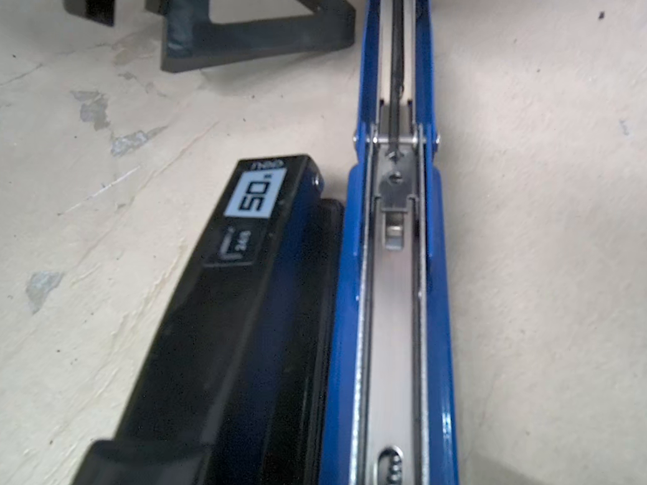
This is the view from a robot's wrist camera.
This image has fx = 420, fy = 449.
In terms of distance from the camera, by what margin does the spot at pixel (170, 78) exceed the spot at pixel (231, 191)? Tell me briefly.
The spot at pixel (170, 78) is 10.5 cm farther back.
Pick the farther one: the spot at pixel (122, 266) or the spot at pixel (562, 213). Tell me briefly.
Looks like the spot at pixel (122, 266).
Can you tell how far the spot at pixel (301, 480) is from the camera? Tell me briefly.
11.0 cm, roughly.
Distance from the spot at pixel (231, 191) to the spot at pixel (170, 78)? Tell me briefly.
I'd say 13.1 cm.
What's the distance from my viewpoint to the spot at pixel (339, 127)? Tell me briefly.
17.5 cm, roughly.
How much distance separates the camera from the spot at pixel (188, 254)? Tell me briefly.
Roughly 16.9 cm.
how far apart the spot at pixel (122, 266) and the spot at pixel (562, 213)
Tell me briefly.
Around 16.2 cm.
